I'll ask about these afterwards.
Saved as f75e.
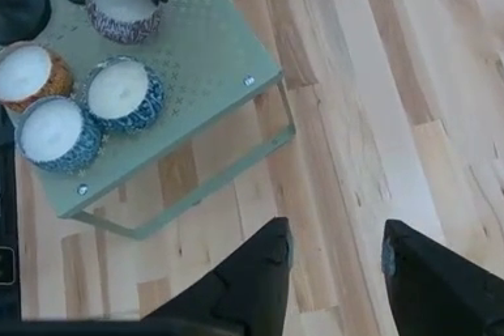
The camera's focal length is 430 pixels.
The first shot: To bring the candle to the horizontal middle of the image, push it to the right.
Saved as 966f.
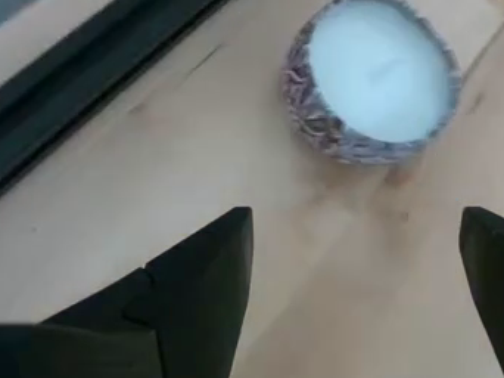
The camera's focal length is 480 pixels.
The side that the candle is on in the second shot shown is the right.
